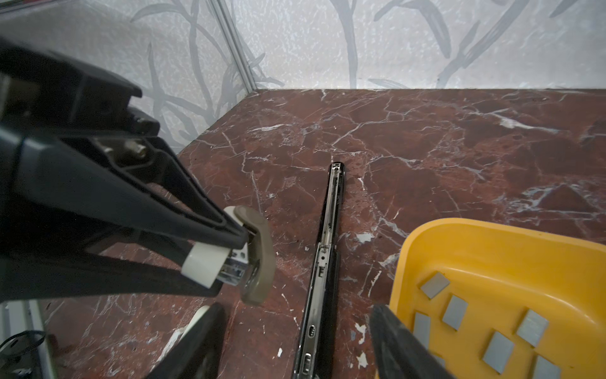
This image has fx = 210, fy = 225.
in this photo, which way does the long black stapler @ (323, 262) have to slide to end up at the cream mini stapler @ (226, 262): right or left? left
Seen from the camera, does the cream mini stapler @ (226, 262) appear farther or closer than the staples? closer
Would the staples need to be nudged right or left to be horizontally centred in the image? left
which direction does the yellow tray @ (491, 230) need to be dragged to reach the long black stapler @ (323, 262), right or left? left
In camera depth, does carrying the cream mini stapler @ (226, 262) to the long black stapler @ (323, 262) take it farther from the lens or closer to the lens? farther
